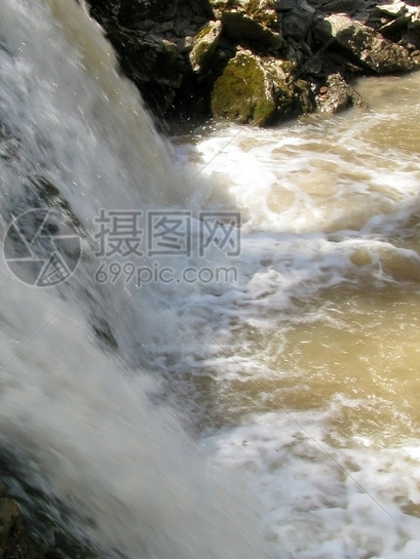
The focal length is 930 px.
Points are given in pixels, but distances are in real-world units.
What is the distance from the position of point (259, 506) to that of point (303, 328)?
150cm

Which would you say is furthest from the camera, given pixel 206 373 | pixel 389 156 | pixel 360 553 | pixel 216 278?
pixel 389 156

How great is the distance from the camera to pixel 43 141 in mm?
5877

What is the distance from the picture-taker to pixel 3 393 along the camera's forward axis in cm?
334

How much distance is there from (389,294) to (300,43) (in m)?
4.31

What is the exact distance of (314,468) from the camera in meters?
4.30

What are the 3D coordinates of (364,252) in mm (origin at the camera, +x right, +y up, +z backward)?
(996, 177, -6180)

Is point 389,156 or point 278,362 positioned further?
point 389,156

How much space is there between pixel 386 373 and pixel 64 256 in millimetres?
1868

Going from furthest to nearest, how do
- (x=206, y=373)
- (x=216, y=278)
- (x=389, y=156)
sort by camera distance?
1. (x=389, y=156)
2. (x=216, y=278)
3. (x=206, y=373)

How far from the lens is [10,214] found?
201 inches

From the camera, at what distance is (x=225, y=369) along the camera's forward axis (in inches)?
198

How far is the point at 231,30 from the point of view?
858 cm

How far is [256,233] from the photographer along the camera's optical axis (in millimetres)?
6634

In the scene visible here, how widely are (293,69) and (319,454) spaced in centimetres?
507

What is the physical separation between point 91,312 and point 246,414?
1055 millimetres

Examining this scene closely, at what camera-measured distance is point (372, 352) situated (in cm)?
511

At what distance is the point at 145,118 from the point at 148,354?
2.78m

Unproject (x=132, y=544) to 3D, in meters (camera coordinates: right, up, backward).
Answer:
(-0.26, -0.88, -3.12)

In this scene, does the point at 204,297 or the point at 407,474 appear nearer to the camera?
the point at 407,474

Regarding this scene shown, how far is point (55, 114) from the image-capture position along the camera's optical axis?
6140 mm

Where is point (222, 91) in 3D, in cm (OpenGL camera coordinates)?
(11, 168, -832)

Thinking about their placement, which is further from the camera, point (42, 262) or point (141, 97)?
point (141, 97)
